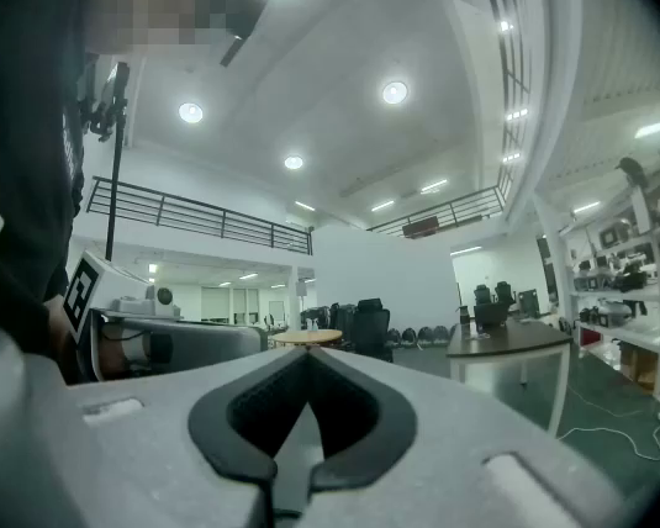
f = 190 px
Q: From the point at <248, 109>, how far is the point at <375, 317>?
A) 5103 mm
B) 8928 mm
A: A
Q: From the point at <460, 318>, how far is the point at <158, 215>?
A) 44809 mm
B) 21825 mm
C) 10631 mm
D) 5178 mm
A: D
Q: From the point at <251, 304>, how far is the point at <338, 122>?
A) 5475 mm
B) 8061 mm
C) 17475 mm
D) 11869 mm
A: B
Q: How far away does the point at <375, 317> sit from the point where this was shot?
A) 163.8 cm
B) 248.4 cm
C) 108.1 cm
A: B
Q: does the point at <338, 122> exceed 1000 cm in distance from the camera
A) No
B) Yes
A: A
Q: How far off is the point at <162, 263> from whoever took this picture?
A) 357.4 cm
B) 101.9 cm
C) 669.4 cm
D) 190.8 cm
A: A
